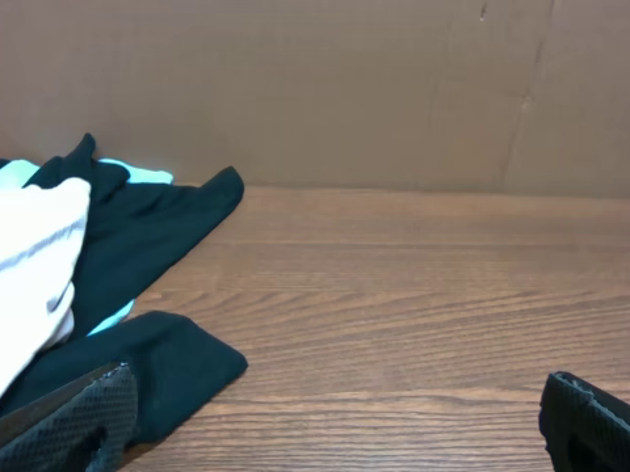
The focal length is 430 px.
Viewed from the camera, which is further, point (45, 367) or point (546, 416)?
point (45, 367)

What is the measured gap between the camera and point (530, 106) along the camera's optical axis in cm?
60.8

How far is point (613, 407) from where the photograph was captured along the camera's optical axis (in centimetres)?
7.1

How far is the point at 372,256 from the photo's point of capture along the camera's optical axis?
1.551 ft

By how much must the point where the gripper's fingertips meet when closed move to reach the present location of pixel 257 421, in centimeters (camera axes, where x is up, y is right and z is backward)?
(-8.9, -4.3, -18.9)

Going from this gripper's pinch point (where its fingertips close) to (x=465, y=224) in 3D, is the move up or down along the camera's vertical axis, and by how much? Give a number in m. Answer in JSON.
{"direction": "up", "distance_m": 0.049}

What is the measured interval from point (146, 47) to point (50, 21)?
10.2 centimetres

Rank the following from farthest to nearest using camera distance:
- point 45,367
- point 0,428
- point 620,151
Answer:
point 620,151 > point 45,367 > point 0,428

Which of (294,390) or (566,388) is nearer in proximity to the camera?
(566,388)

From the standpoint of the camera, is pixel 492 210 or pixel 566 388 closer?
pixel 566 388

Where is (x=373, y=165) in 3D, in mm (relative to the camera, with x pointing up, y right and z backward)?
(104, 87, -627)

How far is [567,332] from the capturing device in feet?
1.243

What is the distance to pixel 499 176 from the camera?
659mm

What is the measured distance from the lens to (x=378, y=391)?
1.018 ft

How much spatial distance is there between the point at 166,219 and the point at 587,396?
0.464m

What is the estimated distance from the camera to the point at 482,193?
652 mm

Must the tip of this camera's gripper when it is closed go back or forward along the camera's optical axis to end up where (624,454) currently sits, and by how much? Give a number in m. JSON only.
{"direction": "back", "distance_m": 0.029}

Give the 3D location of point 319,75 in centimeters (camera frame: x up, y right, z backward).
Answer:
(20.9, 0.7, -55.5)

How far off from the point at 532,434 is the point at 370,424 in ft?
0.370

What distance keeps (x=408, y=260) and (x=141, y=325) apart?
0.278m

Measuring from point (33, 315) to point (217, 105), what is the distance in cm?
35.7

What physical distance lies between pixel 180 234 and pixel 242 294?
11.7cm

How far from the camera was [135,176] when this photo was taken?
581mm

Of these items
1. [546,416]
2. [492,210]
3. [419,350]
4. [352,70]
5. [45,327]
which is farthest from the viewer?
[492,210]

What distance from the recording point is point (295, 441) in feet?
0.895

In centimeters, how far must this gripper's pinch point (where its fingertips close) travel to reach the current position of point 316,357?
25.0

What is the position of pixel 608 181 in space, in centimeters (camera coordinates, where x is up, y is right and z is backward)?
(9.2, 49.5, -68.5)
